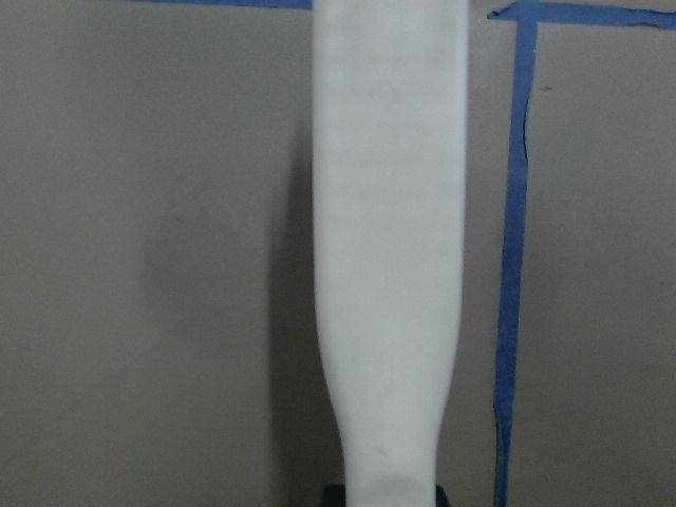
Please give distance of point [205, 476] from point [426, 248]. In millimeters, please. 192
the depth at point [426, 248], in millimeters? 116
Which would the camera see as farther away: point [655, 462] or point [349, 62]? point [655, 462]
How far would I have to move to get from point [655, 462] to point [331, 255] in a straight line, in millimeters? 225
Estimate the distance from the camera to point [631, 242]. In millimeters, please. 242
